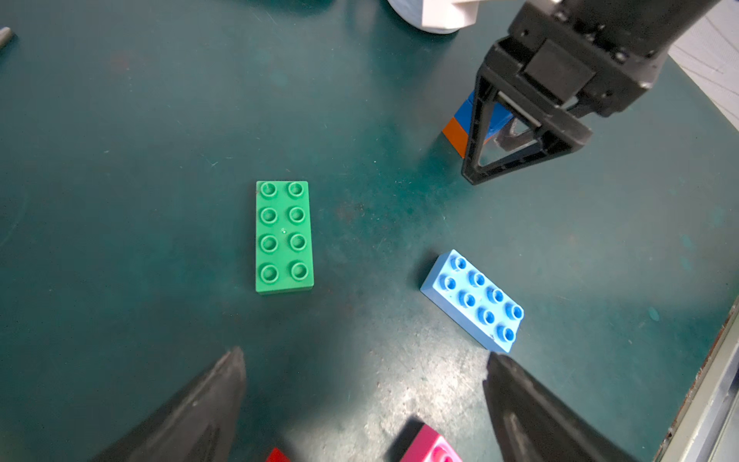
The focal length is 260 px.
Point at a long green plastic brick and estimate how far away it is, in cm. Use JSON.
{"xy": [283, 204], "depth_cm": 15.8}
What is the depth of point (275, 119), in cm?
19.5
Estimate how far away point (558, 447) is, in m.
0.065
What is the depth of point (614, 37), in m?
0.116
